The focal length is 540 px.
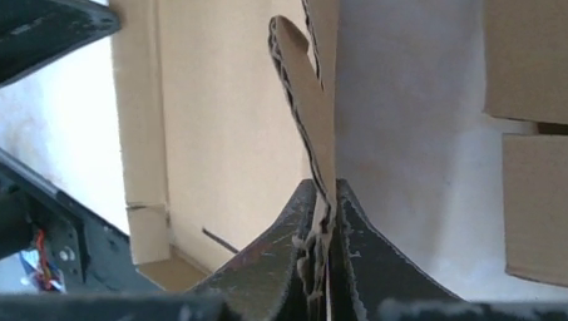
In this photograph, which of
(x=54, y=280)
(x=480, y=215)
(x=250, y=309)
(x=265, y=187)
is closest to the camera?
(x=250, y=309)

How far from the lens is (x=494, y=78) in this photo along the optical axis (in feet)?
0.58

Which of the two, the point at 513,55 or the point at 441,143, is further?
the point at 441,143

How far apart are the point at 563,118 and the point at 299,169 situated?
6.41 inches

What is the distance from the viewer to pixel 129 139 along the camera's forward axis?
0.37 meters

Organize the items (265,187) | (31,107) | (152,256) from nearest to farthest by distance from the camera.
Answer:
(265,187) < (152,256) < (31,107)

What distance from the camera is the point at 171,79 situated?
1.170 ft

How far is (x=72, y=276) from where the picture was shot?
0.55 m

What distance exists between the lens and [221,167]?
0.35 metres

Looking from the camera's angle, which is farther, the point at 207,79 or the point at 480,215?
the point at 207,79

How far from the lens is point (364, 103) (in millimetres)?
259

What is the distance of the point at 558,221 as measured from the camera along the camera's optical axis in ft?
0.58

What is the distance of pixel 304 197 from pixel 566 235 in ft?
0.34

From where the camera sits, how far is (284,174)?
313 millimetres

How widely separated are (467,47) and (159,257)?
0.28 m

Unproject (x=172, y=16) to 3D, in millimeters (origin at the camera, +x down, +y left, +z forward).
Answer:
(-88, 68, 335)

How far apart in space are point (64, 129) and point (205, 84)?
20.8cm

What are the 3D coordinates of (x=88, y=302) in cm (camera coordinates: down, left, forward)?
(0.9, 1.2, 3.6)

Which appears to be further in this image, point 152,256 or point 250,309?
point 152,256

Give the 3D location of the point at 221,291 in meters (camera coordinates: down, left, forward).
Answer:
(0.018, 0.008, 0.077)

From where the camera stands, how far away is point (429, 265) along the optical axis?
0.27 meters

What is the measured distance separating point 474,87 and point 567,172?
61 mm

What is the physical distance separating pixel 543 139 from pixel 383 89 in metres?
0.09
